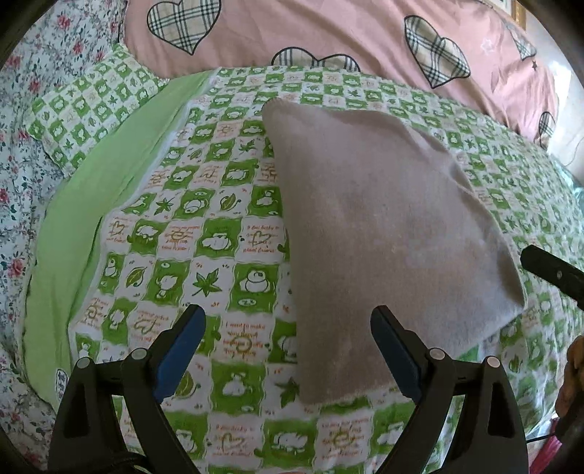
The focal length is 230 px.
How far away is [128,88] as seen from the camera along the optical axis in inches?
13.00

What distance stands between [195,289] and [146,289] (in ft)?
0.166

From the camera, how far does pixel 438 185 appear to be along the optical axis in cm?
18.2

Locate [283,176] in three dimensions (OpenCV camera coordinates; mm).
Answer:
(-4, -60, 189)

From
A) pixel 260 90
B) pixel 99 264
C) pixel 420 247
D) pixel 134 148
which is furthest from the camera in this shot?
pixel 260 90

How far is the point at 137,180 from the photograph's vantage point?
0.261 meters

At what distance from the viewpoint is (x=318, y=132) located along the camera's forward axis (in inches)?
8.25

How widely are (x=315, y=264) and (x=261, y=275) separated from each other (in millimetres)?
60

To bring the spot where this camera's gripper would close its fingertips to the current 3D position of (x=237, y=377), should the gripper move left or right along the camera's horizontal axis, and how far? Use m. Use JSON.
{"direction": "left", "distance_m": 0.035}

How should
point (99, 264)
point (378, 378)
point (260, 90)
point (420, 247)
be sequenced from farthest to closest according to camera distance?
point (260, 90)
point (99, 264)
point (420, 247)
point (378, 378)

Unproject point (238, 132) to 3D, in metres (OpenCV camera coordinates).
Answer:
(-0.071, -0.165, 0.297)

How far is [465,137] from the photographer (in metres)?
0.306

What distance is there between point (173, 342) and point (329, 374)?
0.093 metres

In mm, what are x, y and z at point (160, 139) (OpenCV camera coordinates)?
(-213, -177, 304)

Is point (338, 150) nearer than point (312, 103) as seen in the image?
Yes

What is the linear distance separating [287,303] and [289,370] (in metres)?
0.054

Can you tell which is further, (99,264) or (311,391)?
(99,264)

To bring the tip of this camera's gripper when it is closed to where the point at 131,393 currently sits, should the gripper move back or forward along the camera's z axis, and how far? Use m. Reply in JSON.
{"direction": "back", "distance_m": 0.085}

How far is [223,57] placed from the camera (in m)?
0.383

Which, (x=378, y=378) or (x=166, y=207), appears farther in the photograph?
(x=166, y=207)

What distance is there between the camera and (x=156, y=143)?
0.301 m

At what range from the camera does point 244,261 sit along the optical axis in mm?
196

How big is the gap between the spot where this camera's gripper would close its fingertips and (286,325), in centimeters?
4.3

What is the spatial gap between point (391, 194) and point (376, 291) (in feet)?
0.275

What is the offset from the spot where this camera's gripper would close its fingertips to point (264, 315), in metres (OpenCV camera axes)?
(-0.018, 0.020, 0.039)

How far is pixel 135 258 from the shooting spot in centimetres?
19.3

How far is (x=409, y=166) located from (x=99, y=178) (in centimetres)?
43.6
